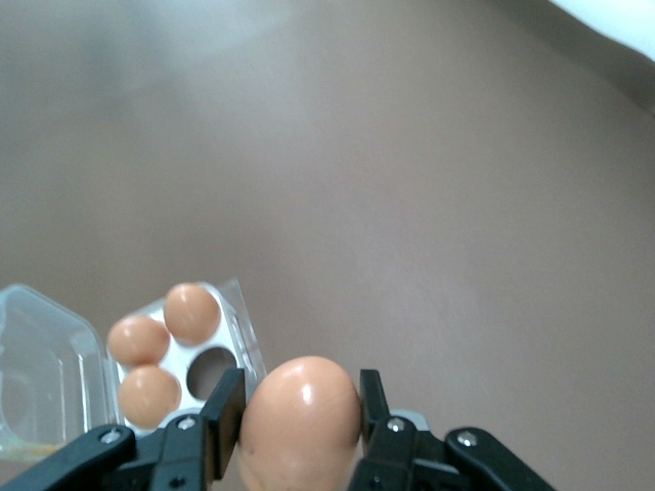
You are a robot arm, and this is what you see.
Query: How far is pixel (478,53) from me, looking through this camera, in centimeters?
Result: approx. 45.0 centimeters
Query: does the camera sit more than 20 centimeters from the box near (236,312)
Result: yes
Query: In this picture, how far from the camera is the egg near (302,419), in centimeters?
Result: approx. 13.8 centimeters
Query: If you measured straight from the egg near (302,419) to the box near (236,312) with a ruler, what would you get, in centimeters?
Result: approx. 22.2 centimeters
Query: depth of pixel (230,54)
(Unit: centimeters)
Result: approx. 53.9 centimeters
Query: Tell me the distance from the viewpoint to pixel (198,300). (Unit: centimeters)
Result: approx. 29.4 centimeters
